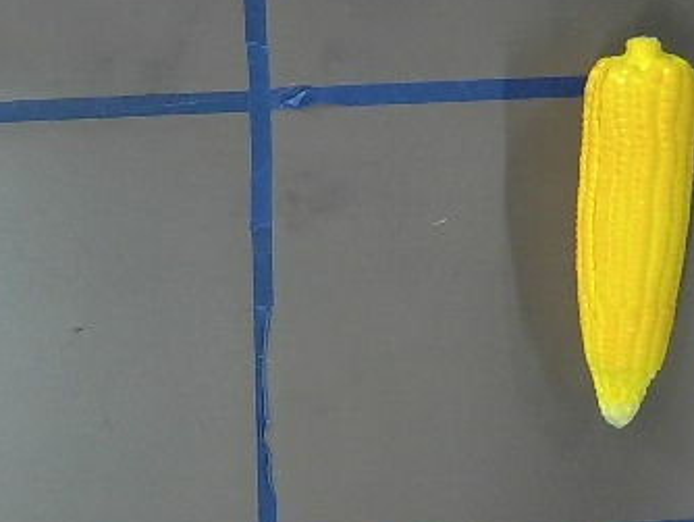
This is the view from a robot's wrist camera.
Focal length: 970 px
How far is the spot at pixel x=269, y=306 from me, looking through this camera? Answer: 0.483 m
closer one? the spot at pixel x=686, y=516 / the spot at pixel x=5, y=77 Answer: the spot at pixel x=5, y=77
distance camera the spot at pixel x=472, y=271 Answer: 0.496 m
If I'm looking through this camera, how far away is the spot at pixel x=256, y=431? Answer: 0.498 m
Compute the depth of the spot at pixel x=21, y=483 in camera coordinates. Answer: 0.484 m
